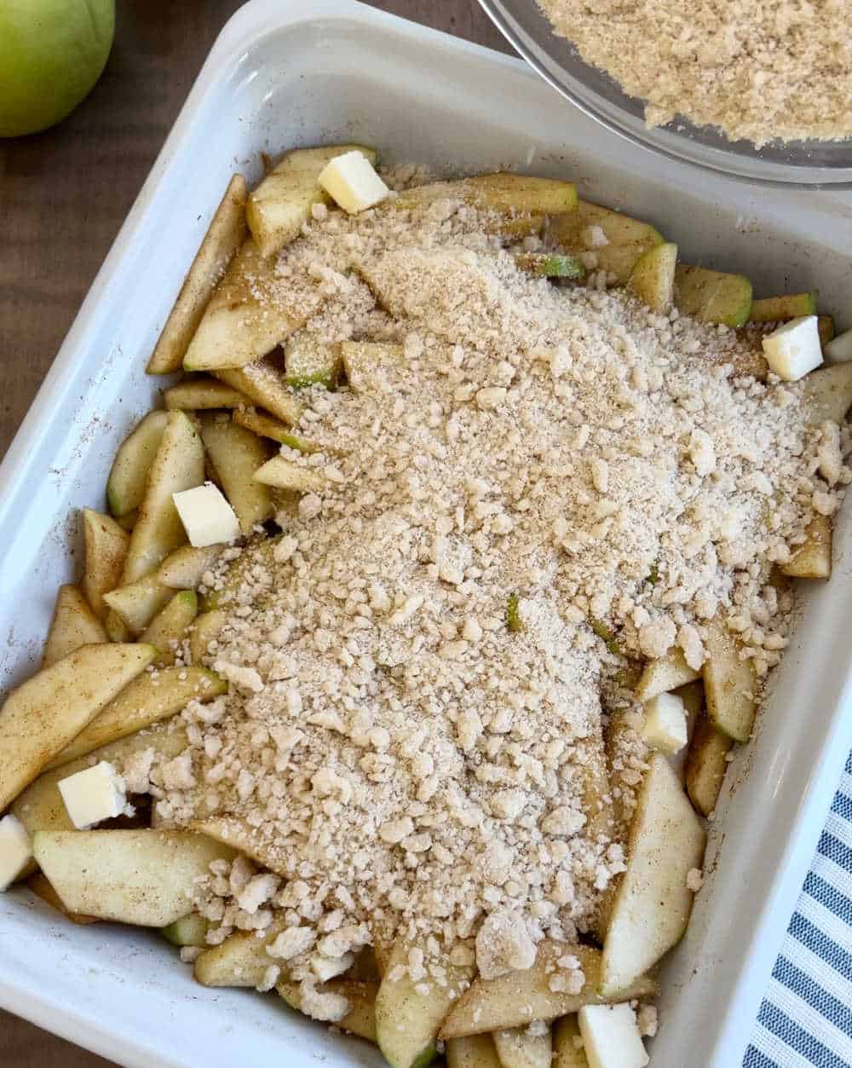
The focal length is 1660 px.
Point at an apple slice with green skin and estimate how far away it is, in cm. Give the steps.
Location: (653, 879)
Endpoints: (625, 999), (664, 758)
Span in the image = √((664 - 625)² + (999 - 758)²) = 244 px
Physical span ≈ 6.5 cm
Depth = focal length · physical span / span in the image = 1660 · 6.5 / 244 = 44.2 cm
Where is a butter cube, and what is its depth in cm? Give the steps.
Location: (353, 182)
Endpoints: (327, 164), (382, 199)
Span in the image = √((382 - 327)² + (199 - 164)²) = 65 px
Physical span ≈ 1.9 cm
Depth = focal length · physical span / span in the image = 1660 · 1.9 / 65 = 48.5 cm
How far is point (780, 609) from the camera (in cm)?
46.7
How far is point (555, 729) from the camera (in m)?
0.44
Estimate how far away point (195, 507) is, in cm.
46.7
